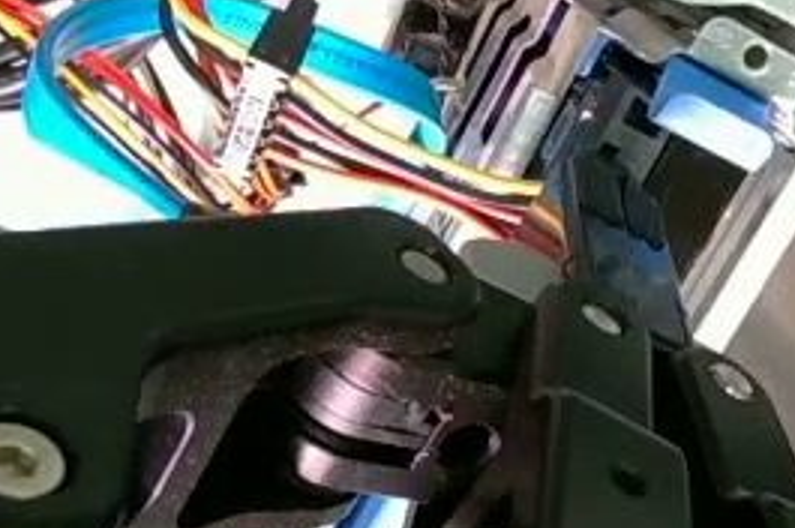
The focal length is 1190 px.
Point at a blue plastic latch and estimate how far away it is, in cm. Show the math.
Location: (700, 103)
Opposite edges: (659, 85), (771, 141)
Size in the image = √((771 − 659)² + (141 − 85)²) = 125 px
True size ≈ 1.7 cm
Distance = focal length × true size / size in the image = 1190 × 1.7 / 125 = 16.2 cm
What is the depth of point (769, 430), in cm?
12.9
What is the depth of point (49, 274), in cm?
8.7
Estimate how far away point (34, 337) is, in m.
0.080
